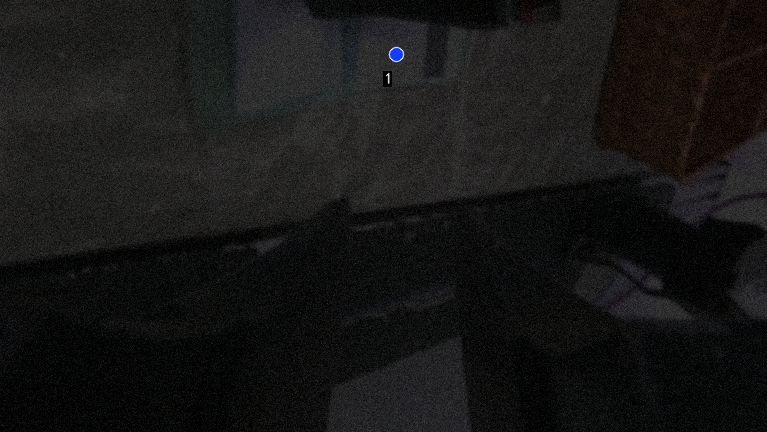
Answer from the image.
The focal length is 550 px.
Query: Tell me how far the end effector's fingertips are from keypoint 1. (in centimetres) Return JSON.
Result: {"value_cm": 15.2}
